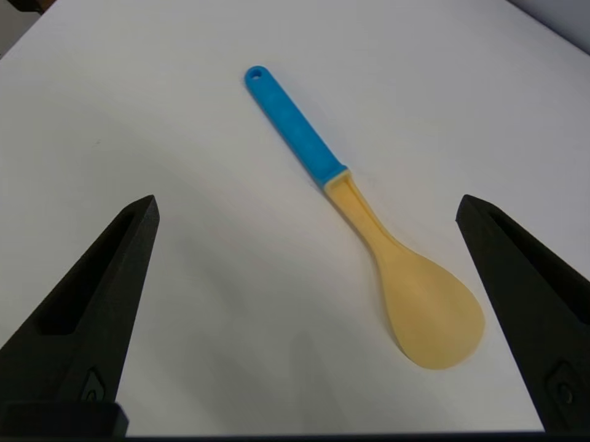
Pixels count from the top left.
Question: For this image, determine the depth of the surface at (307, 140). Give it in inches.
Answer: I'd estimate 8.0in.

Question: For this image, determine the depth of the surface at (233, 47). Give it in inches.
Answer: I'd estimate 8.7in.

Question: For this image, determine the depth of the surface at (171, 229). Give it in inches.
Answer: I'd estimate 8.1in.

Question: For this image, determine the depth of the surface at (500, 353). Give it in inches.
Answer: I'd estimate 7.6in.

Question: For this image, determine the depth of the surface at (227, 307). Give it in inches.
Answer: I'd estimate 7.8in.

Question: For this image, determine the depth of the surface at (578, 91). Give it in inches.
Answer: I'd estimate 8.4in.

